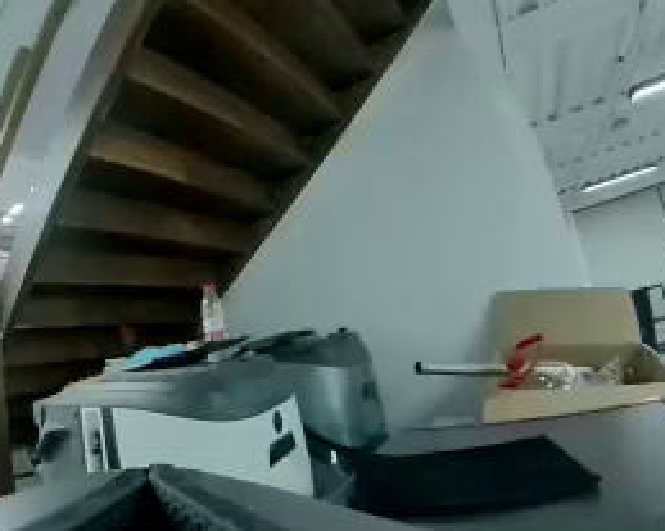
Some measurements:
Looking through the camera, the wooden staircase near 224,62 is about 1.3 m away.
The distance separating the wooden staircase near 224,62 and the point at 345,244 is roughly 1.0 m.
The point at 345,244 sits 2.0 m from the camera.
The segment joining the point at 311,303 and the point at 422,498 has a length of 1.5 m.
